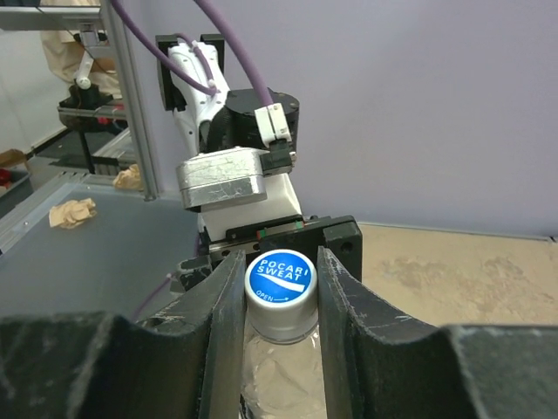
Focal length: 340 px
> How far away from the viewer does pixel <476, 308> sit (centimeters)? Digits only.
61.4
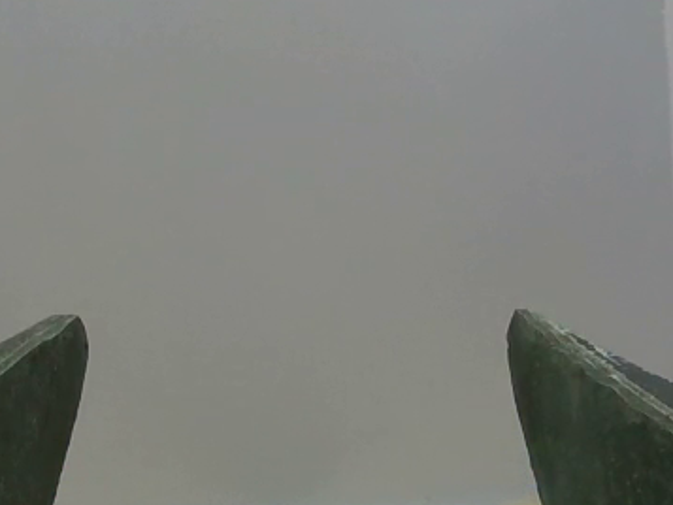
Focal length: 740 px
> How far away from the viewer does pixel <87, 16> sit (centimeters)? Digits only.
75.4
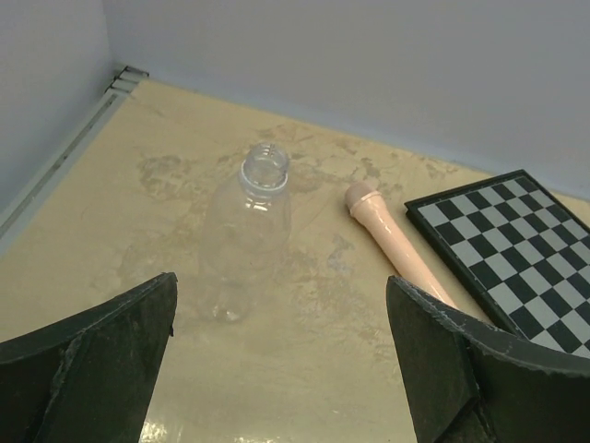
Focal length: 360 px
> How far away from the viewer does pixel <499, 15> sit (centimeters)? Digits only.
50.7
